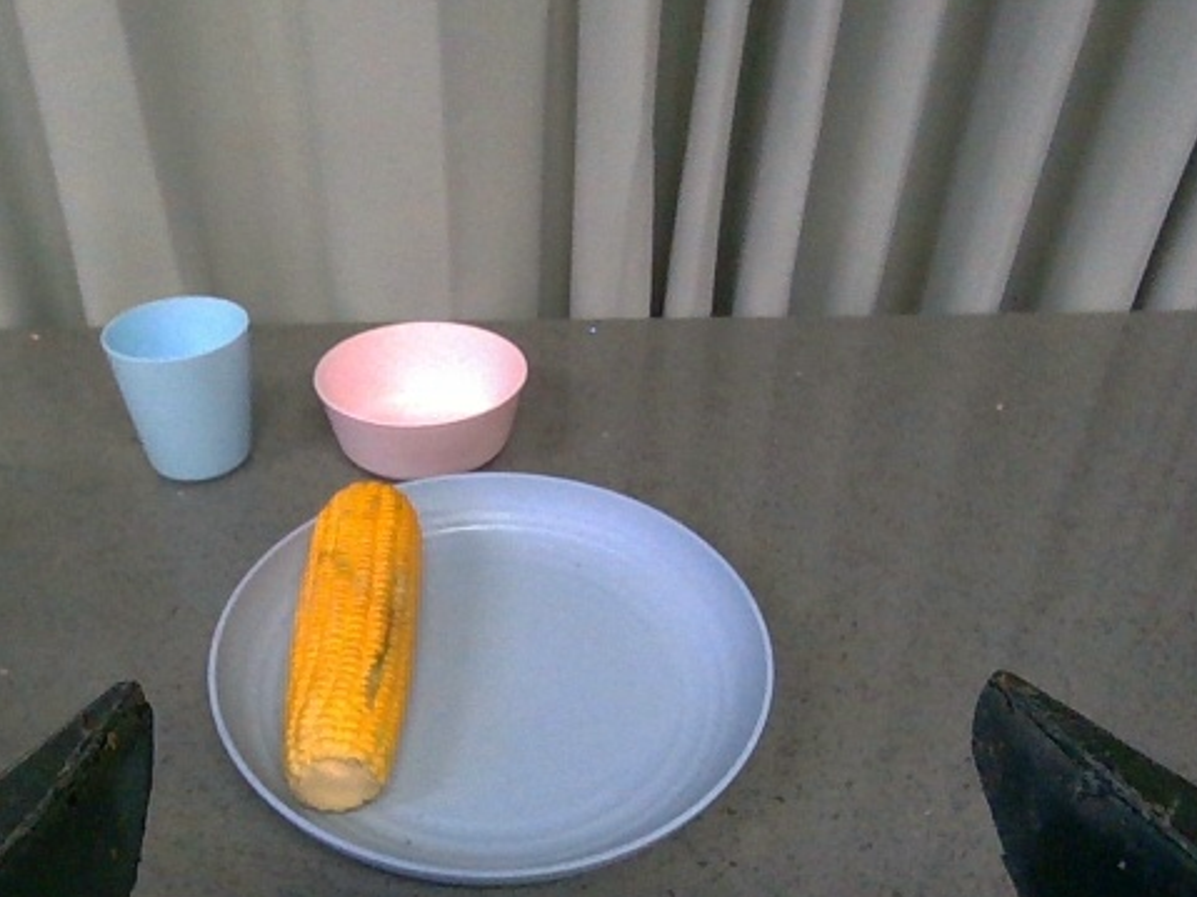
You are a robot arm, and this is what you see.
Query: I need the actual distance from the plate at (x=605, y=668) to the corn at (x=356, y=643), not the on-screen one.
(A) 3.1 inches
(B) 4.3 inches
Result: B
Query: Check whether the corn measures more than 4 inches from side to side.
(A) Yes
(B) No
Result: B
